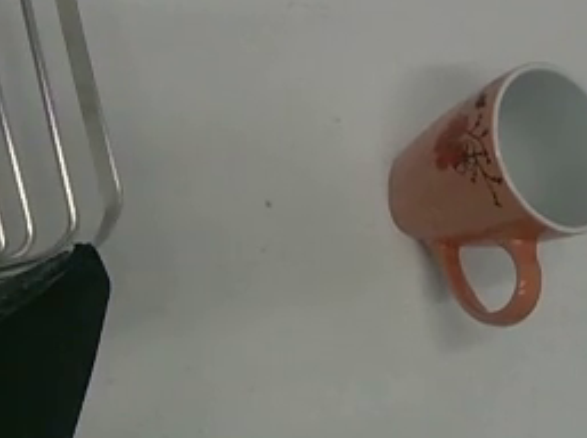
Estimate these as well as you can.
<question>How far is the surface at <503, 37> from where the picture was taken (metres)?</question>
<answer>0.542 m.</answer>
<question>When you look at this photo, can you tell me which of the two, the surface at <250, 375> or the surface at <419, 14>, is positioned farther away from the camera that took it?</question>
<answer>The surface at <419, 14>.</answer>
<question>camera to the surface at <505, 179> distance pls
[metres]</question>
<answer>0.377 m.</answer>
<question>Tell me the distance from the viewpoint to the surface at <224, 249>. [metres]</question>
<answer>0.420 m.</answer>
<question>I'm wondering how far the surface at <250, 375> is from the surface at <503, 37>. [metres]</question>
<answer>0.269 m.</answer>
<question>I need the actual distance from the surface at <145, 71> to the surface at <419, 14>, not the on-screen one. [metres]</question>
<answer>0.176 m.</answer>
